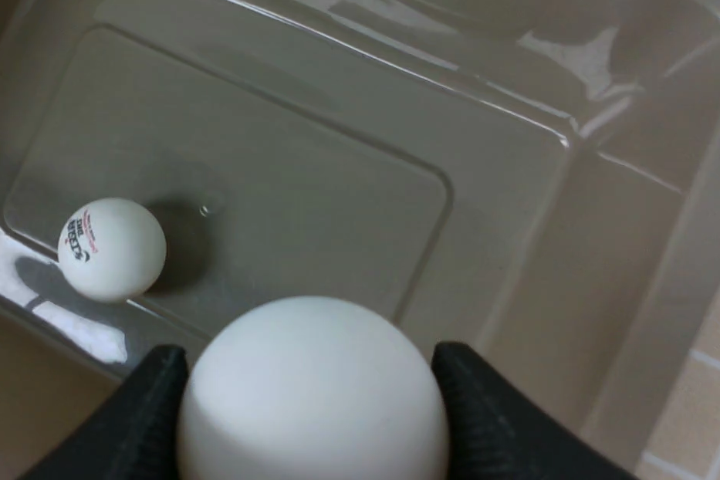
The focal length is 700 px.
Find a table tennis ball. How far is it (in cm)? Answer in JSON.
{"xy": [312, 405], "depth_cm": 8.8}
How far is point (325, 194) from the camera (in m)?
0.273
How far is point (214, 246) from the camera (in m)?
0.280
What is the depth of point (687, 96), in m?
0.190
